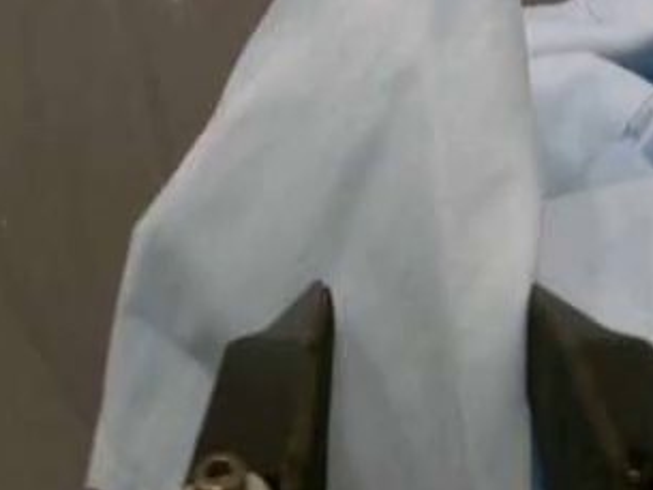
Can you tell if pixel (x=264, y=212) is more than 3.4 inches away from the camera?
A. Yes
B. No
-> A.
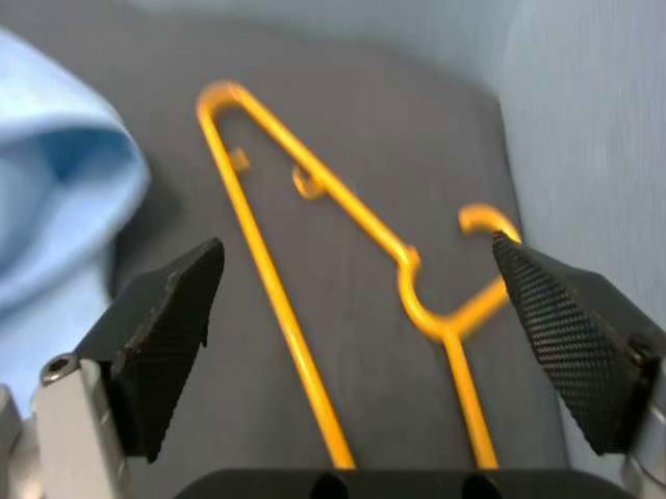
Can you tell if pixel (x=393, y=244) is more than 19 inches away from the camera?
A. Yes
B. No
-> B.
